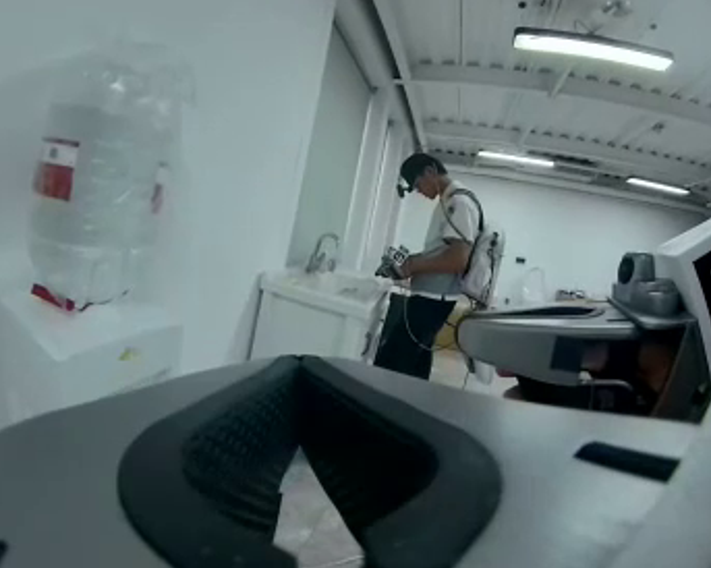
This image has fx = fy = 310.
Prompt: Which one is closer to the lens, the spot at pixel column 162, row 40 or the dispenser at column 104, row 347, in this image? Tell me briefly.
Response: The dispenser at column 104, row 347 is nearer the lens.

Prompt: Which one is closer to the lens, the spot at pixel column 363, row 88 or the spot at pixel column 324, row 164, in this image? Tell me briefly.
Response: The spot at pixel column 324, row 164 is nearer the lens.

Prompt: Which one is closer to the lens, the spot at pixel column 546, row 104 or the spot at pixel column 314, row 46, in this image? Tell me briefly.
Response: The spot at pixel column 314, row 46 is nearer the lens.

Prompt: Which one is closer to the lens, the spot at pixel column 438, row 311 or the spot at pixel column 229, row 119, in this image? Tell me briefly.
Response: The spot at pixel column 229, row 119 is nearer the lens.

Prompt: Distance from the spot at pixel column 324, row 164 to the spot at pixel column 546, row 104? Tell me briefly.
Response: It comes to 2.97m.

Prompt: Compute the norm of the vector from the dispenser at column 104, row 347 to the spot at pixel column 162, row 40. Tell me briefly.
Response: Somewhere around 0.76m.

